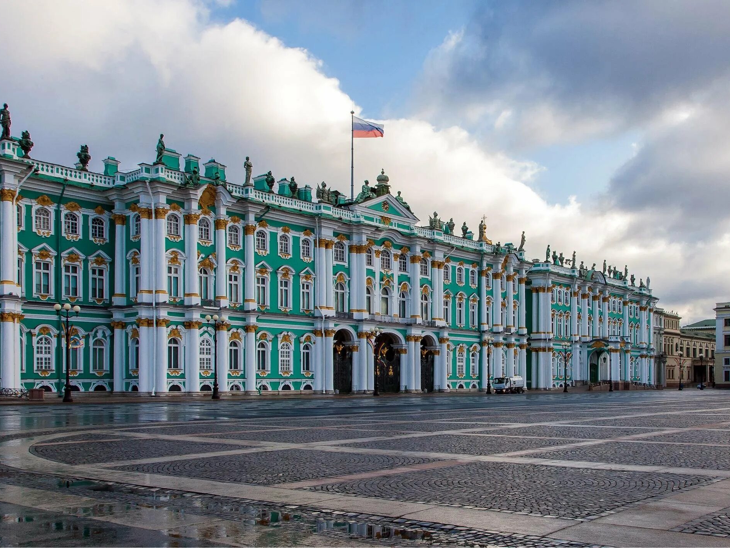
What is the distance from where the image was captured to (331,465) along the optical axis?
49.0 feet

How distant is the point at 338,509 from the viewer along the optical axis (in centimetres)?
1042

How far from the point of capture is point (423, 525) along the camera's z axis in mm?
9464

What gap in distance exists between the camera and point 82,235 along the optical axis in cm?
5845

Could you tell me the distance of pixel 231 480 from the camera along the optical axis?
42.4ft

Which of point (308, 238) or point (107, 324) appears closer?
point (107, 324)

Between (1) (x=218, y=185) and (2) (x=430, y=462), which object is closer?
(2) (x=430, y=462)

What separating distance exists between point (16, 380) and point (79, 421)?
28003 mm

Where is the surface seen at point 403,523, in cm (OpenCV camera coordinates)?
(45, 293, 954)

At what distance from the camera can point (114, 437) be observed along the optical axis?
69.0 ft

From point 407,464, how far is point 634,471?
4.00 m

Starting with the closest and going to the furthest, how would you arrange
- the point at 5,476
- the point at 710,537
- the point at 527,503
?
the point at 710,537
the point at 527,503
the point at 5,476

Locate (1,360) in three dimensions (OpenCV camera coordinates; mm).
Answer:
(-22982, 5453, 51441)

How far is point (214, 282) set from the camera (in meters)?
62.5

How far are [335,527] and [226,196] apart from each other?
54737mm

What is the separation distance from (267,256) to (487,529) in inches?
2310

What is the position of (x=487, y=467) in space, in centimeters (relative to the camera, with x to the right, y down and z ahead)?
(219, 347, 1450)

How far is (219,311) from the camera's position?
204 ft

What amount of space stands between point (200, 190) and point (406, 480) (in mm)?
49985

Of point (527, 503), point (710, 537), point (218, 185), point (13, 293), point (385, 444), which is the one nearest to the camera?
point (710, 537)

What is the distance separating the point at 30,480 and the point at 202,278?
49638 mm

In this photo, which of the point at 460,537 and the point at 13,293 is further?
the point at 13,293

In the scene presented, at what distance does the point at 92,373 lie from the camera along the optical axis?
190 feet
